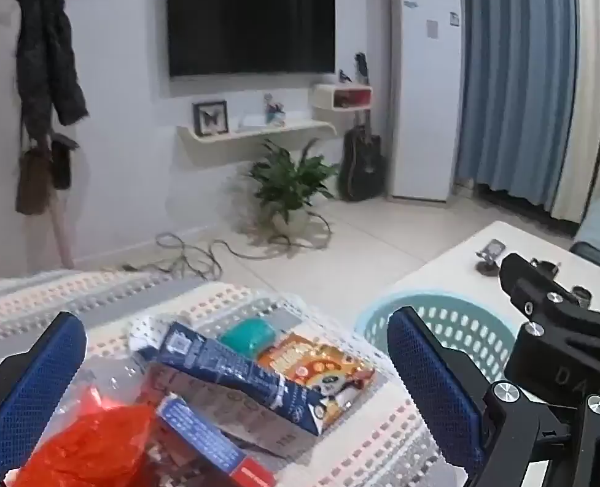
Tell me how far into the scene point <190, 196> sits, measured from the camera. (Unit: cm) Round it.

roughly 192cm

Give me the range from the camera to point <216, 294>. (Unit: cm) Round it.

roughly 43cm

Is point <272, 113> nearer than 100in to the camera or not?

yes

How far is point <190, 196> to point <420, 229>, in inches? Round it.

roughly 56in

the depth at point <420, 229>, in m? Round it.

roughly 2.32m

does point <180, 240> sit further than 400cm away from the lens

no

